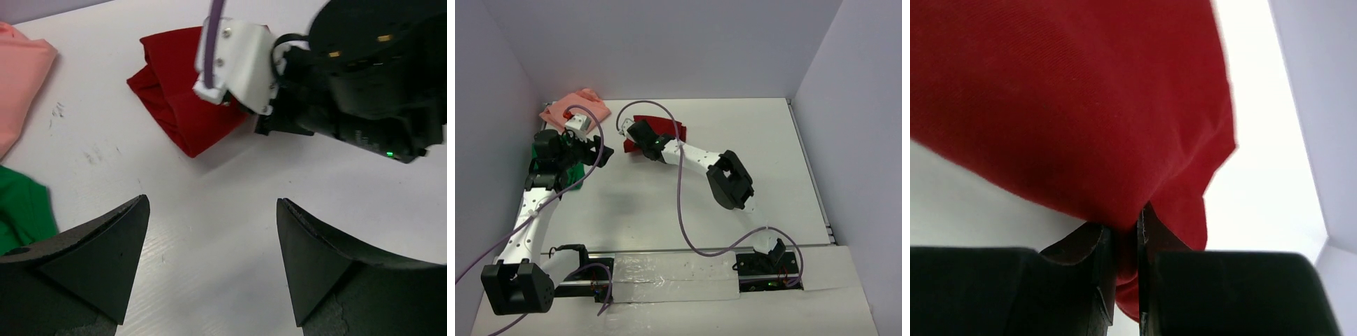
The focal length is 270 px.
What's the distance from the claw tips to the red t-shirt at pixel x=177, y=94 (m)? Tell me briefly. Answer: roughly 0.232 meters
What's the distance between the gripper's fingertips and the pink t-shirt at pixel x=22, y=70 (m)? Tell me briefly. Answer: The fingertips are 0.372 meters from the pink t-shirt at pixel x=22, y=70.
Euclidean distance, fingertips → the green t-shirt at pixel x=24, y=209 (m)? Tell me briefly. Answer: 0.298 meters away.
